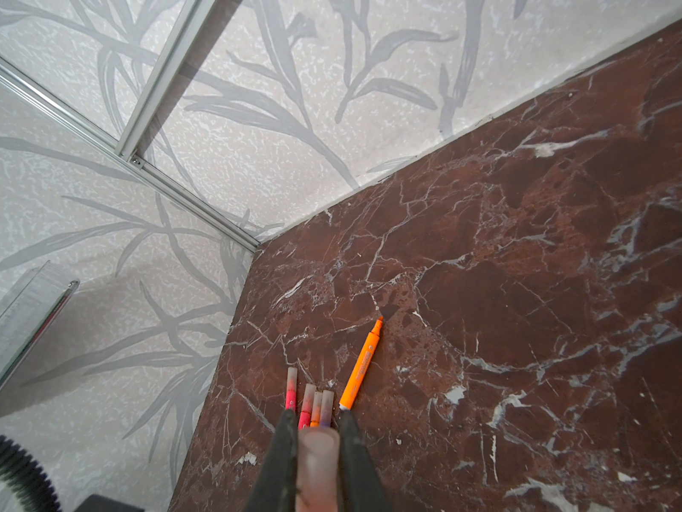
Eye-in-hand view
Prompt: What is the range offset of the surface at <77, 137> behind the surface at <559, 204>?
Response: Looks like 25.5 cm.

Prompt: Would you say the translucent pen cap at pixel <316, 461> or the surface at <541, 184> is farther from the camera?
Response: The surface at <541, 184> is deeper.

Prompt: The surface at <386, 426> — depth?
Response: Estimated at 33.2 cm.

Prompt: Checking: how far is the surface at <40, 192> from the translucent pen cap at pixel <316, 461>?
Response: It comes to 76.0 cm.

